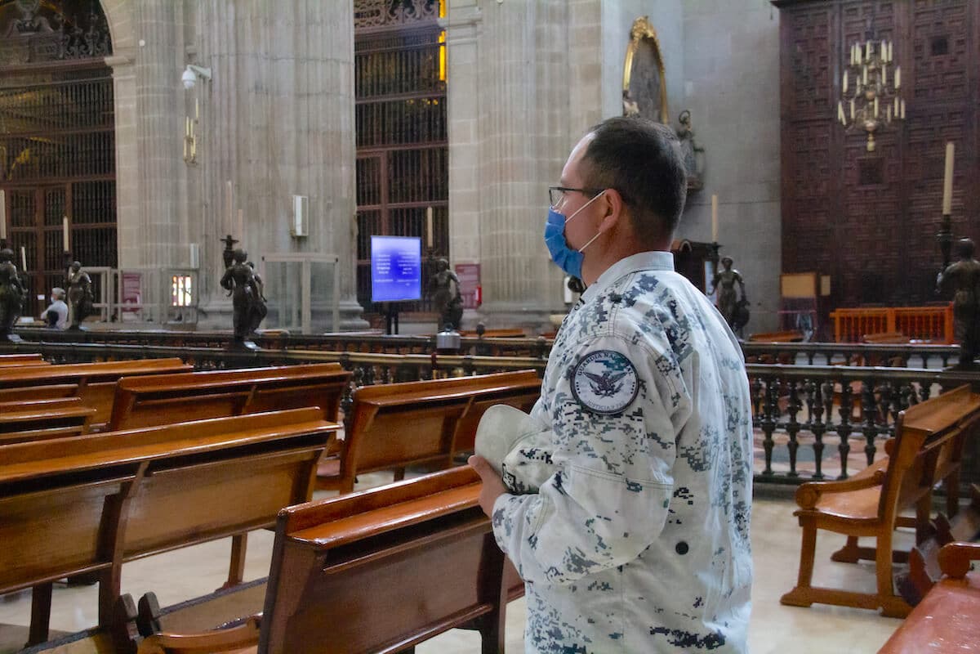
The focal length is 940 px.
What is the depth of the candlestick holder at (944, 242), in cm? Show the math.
Opposite edges: (943, 214), (947, 266)
Real span ≈ 32.0 cm
Span in the image = sqrt((947 - 943)^2 + (266 - 214)^2) = 52 px
Depth = focal length * real span / span in the image = 940 * 32.0 / 52 = 578.5 cm
